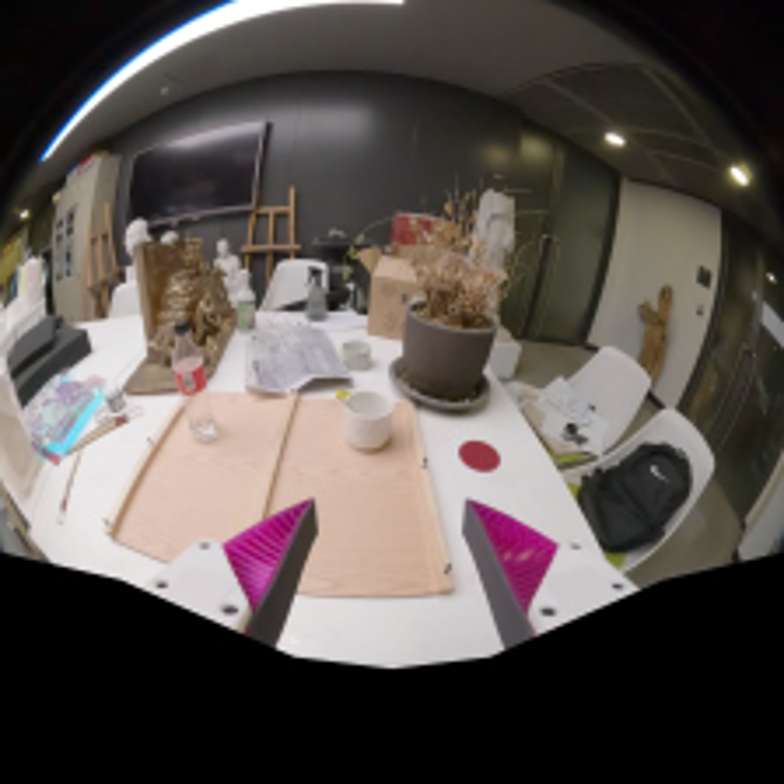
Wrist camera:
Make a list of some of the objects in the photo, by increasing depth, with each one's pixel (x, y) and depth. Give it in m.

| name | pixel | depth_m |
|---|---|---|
| wooden board | [379, 530] | 0.434 |
| plastic bottle | [190, 376] | 0.445 |
| white cup | [369, 418] | 0.521 |
| red round coaster | [484, 460] | 0.591 |
| gray plant pot | [442, 362] | 0.667 |
| white cup | [355, 355] | 0.815 |
| newspaper | [285, 355] | 0.849 |
| plastic bottle | [243, 302] | 0.901 |
| cardboard box | [393, 285] | 0.951 |
| plastic bottle | [316, 299] | 1.065 |
| white chair | [614, 386] | 1.158 |
| white chair | [288, 285] | 1.892 |

